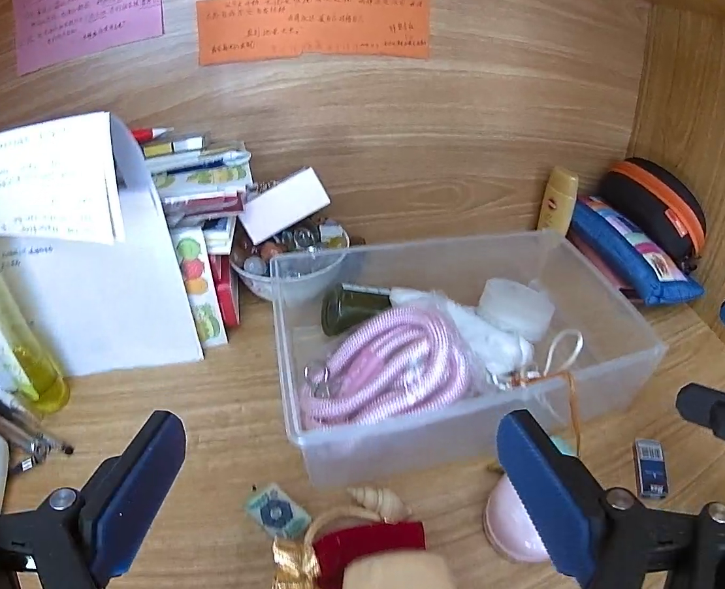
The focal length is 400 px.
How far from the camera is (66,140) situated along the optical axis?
0.149 metres

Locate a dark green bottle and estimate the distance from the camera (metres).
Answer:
[352, 306], 0.295 metres

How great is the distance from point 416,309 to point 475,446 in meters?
0.097

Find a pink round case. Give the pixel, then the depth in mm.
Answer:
[511, 524], 179 mm

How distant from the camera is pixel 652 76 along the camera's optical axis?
36.2cm

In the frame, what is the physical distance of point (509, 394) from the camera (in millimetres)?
200

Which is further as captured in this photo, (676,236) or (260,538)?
(676,236)

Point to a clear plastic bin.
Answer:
[630,368]

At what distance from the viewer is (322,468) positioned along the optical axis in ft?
0.671

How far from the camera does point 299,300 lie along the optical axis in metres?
0.324

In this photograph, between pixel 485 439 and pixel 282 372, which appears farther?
pixel 485 439

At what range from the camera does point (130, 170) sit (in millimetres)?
197

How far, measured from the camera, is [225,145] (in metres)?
0.313

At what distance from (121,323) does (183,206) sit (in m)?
0.107

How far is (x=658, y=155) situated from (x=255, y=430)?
21.76 inches

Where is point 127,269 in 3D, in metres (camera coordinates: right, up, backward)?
(-0.163, 0.018, -0.246)

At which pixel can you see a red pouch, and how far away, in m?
(362, 548), 0.179 m

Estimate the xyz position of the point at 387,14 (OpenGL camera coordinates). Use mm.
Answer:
(26, 253, -298)

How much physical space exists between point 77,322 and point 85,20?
0.260 meters

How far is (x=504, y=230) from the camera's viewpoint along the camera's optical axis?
48.0 centimetres

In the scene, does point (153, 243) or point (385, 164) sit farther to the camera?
point (385, 164)

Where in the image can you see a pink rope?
(387, 365)
